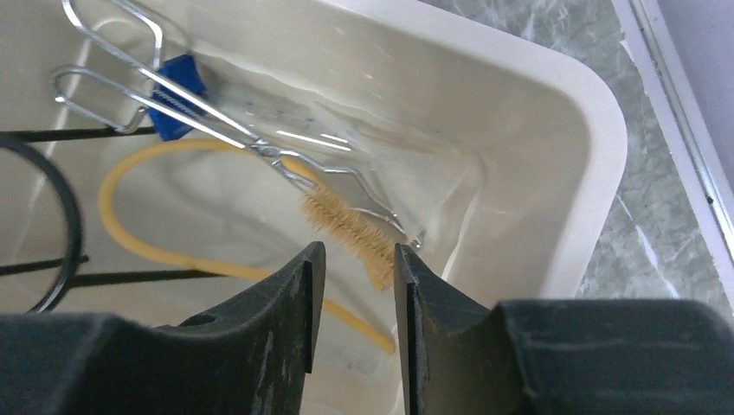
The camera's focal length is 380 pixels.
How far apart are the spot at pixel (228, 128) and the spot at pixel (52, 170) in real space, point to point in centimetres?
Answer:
10.8
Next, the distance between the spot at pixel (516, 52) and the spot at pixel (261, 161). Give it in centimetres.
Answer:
19.2
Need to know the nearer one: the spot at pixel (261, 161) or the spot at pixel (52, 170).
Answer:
spot at pixel (52, 170)
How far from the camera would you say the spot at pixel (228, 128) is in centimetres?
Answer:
24.1
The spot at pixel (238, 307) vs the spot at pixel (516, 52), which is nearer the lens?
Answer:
spot at pixel (238, 307)
